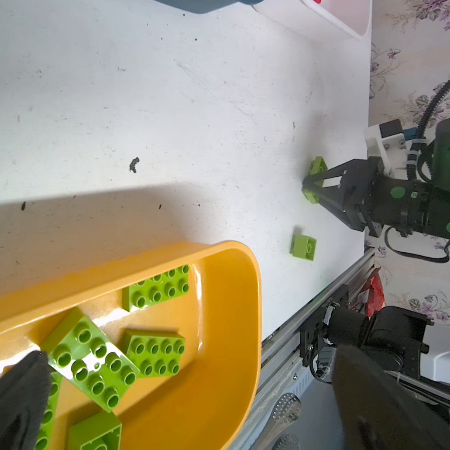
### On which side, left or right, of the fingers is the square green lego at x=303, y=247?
Right

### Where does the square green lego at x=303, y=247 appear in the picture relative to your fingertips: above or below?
Above

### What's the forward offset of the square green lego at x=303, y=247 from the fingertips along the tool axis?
About 28.6 centimeters

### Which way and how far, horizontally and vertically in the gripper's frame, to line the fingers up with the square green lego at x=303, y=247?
Right by 15.6 centimeters, then down by 16.4 centimeters

